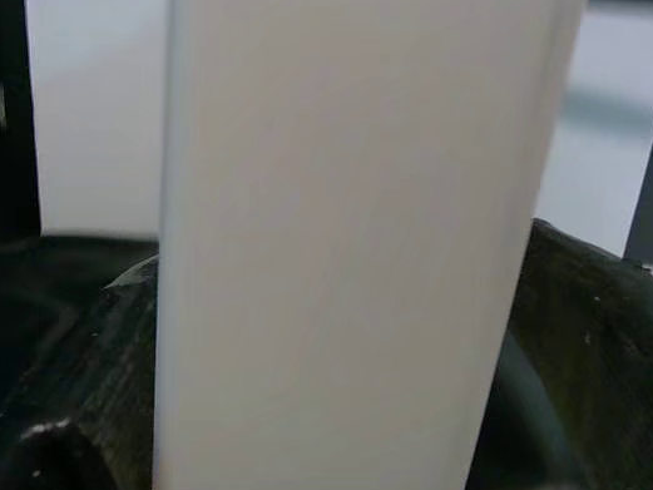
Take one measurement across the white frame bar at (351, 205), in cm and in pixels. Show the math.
Actual span ≈ 4.5 cm
Edge pixels: (163, 199), (532, 212)
Span in the image = √((532 - 163)² + (212 - 199)²) = 369 px
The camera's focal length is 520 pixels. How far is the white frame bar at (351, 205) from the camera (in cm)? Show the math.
Depth = focal length · actual span / span in the image = 520 · 4.5 / 369 = 6.3 cm
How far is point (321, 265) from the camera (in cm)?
6.1
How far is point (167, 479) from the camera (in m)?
0.066
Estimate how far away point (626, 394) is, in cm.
6.2
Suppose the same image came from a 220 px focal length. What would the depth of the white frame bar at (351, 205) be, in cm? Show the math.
Depth = focal length · actual span / span in the image = 220 · 4.5 / 369 = 2.7 cm
